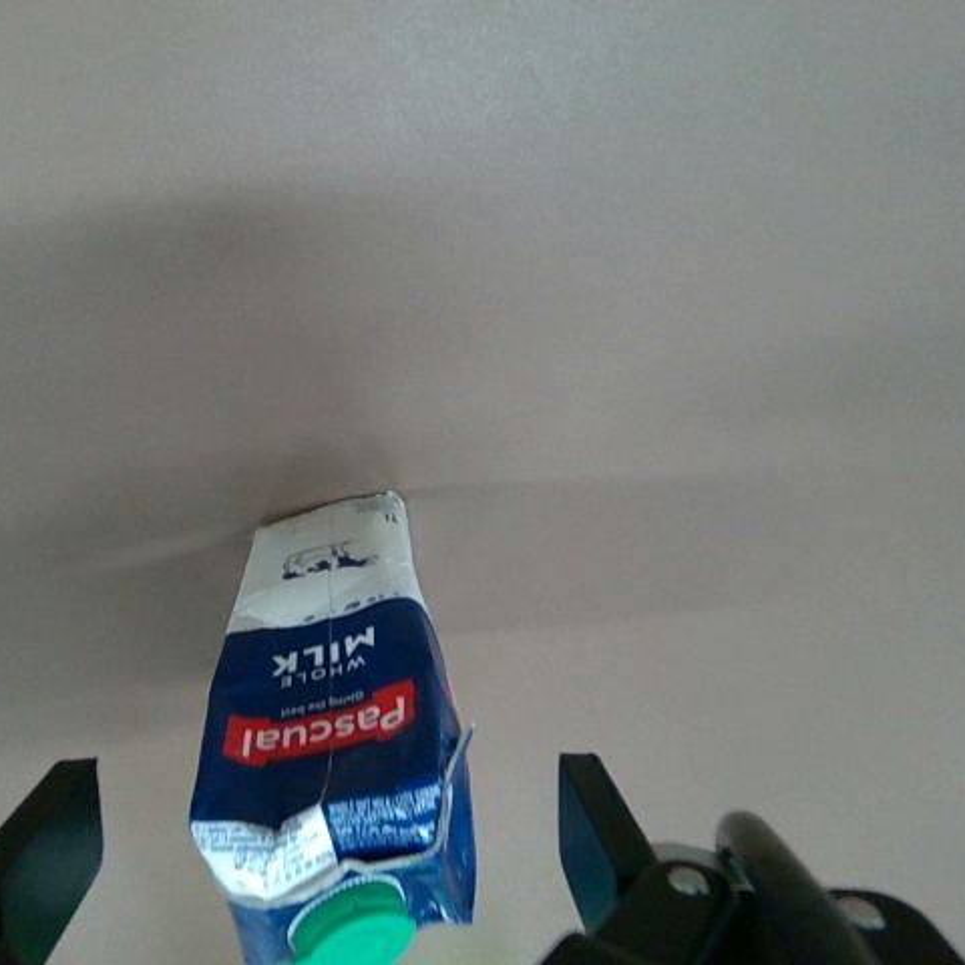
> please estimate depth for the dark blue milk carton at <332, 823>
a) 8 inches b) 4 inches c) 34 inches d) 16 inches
a
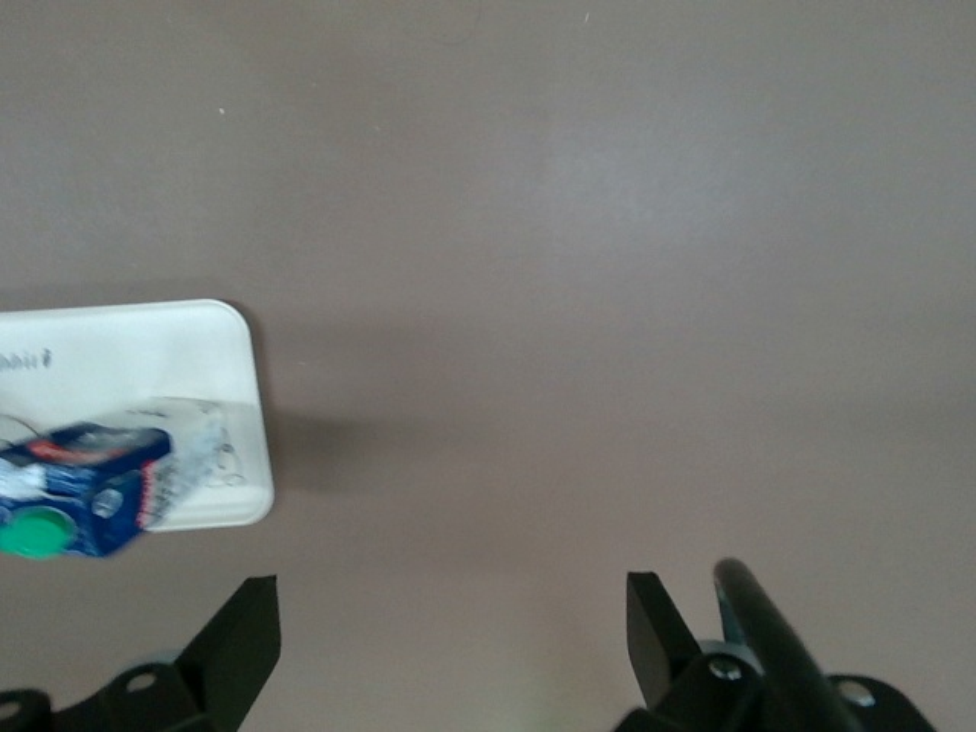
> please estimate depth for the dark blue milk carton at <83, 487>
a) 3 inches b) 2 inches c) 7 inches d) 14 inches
d
